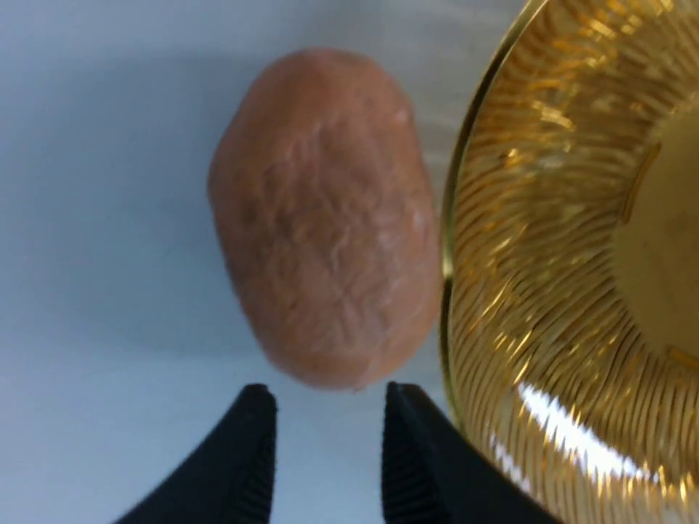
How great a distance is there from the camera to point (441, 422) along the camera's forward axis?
100 millimetres

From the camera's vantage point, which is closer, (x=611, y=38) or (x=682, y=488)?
(x=611, y=38)

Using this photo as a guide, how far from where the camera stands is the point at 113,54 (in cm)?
20.5

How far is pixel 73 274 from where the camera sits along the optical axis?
21.8cm

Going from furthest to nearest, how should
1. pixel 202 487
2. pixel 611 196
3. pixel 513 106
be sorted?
1. pixel 611 196
2. pixel 513 106
3. pixel 202 487

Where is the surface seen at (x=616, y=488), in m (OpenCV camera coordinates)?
(0.093, 0.079, 0.234)

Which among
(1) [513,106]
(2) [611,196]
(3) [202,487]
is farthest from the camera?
(2) [611,196]

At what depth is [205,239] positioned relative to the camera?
22.1 cm

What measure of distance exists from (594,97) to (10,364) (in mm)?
214

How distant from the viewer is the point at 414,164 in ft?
0.568

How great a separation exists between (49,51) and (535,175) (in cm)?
15.8

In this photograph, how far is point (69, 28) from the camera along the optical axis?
0.662 feet

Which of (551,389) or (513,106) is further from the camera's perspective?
(551,389)

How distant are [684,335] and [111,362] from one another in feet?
0.668

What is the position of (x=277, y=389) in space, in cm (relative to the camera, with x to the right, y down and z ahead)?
(-2.6, 4.6, 23.5)

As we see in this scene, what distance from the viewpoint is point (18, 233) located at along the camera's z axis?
21.3 cm

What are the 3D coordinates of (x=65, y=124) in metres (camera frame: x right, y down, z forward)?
(-0.091, -0.044, 0.208)

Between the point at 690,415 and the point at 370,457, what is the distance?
117 mm

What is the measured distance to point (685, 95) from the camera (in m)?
0.223

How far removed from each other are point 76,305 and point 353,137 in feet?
0.393

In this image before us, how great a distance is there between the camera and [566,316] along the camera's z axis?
0.232m

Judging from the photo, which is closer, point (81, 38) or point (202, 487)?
point (202, 487)

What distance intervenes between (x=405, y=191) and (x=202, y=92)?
0.084m
